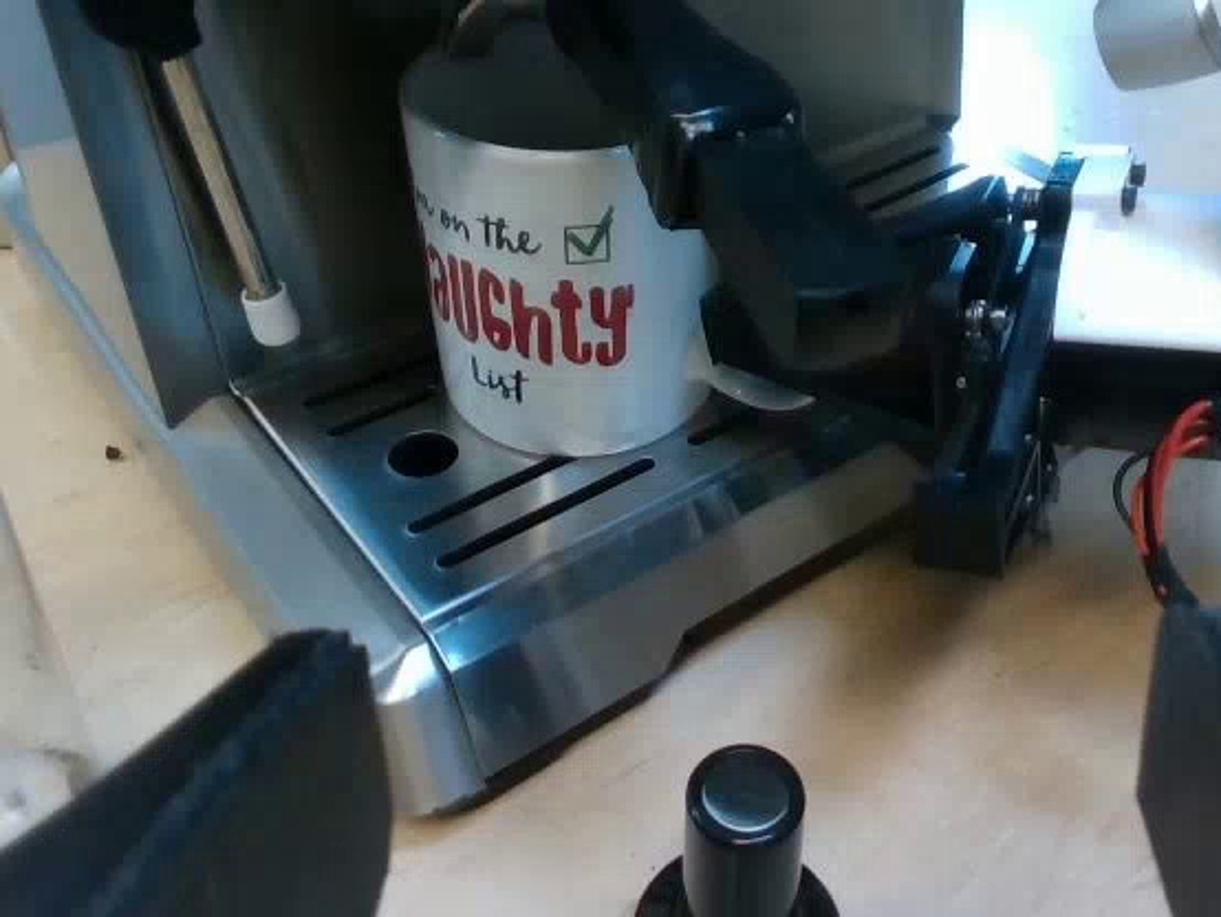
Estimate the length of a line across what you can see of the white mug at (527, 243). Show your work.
Actual size ≈ 11.4 cm
Edge pixels: (414, 69), (655, 440)
Size in the image = √((655 − 414)² + (440 − 69)²) = 442 px
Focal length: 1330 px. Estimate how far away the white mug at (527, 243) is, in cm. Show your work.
Distance from the camera = focal length × actual size / size in the image = 1330 × 11.4 / 442 = 34.3 cm
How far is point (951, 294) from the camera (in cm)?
30.2
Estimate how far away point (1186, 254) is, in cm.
31.4
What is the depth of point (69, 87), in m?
0.323
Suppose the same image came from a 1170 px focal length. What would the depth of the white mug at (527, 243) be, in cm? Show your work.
Distance from the camera = focal length × actual size / size in the image = 1170 × 11.4 / 442 = 30.2 cm
